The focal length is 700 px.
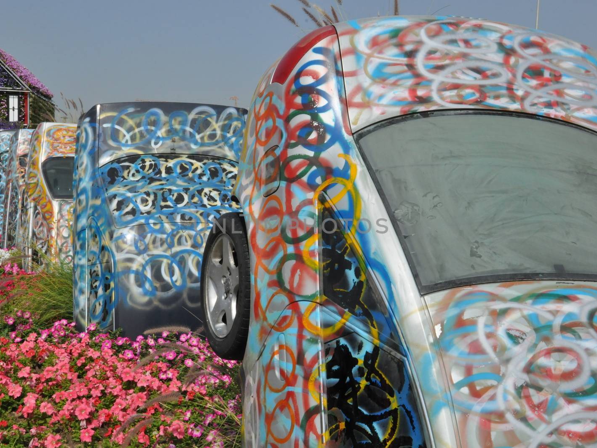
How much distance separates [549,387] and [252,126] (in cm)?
179

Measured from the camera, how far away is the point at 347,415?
2.34 m

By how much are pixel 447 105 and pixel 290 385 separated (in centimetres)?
122

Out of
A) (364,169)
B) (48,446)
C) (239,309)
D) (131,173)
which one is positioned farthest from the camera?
(131,173)

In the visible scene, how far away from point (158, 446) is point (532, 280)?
288cm

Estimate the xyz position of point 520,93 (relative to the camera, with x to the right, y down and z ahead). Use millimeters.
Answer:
(886, -520, 2812)

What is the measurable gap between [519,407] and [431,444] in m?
0.27

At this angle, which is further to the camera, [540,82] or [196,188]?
[196,188]

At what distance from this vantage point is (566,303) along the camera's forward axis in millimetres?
2230

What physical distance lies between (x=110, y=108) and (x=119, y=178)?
69 centimetres

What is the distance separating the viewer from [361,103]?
2673mm

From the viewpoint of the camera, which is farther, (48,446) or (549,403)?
(48,446)

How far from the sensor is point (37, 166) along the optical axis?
392 inches

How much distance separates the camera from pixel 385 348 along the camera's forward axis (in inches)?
88.8

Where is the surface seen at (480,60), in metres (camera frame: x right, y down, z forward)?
(0.73, -0.65, 2.82)

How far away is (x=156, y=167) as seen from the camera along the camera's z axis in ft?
21.3

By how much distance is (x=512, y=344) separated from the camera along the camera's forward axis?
83.4 inches

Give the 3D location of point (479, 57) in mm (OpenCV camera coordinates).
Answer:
(728, -669, 2828)

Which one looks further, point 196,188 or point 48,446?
point 196,188

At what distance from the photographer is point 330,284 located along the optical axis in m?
2.49

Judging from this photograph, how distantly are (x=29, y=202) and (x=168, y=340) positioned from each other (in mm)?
5121

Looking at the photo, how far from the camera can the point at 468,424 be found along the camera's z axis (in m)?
2.02

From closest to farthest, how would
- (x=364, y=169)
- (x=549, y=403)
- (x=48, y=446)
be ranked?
1. (x=549, y=403)
2. (x=364, y=169)
3. (x=48, y=446)
